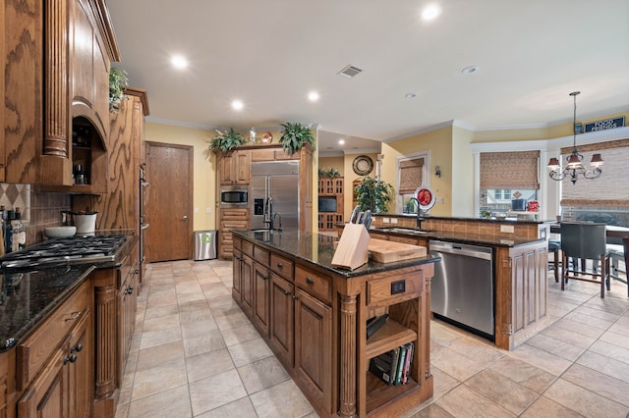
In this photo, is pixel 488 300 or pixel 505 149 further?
pixel 505 149

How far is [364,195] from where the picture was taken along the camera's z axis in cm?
690

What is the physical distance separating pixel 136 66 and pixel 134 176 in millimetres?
1382

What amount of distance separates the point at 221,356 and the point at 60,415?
1.21 meters

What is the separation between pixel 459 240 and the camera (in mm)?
2496

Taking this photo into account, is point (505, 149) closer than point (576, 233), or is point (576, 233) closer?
point (576, 233)

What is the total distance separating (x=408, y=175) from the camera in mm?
6395

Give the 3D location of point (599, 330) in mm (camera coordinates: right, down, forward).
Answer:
(2776, 1184, 2590)

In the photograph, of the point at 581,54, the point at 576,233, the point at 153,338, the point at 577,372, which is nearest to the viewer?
the point at 577,372

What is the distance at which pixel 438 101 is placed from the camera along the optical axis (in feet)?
14.5

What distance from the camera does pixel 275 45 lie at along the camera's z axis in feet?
9.41

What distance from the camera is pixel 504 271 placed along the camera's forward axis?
225 cm

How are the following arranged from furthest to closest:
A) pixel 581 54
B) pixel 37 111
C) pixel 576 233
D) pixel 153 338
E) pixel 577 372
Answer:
pixel 576 233
pixel 581 54
pixel 153 338
pixel 577 372
pixel 37 111

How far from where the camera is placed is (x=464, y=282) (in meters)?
2.50

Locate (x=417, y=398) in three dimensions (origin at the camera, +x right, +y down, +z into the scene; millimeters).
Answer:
(616, 1140, 1591)

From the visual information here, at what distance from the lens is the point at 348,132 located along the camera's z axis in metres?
6.38

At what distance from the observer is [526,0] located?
2221mm

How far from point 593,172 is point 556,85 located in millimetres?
2258

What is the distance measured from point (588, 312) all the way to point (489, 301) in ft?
5.75

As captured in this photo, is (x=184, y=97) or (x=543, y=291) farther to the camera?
(x=184, y=97)

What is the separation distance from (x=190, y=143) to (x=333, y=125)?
304cm

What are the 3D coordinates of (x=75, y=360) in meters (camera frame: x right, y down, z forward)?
(-1.02, 0.65, 1.14)

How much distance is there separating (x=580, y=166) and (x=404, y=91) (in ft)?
10.9
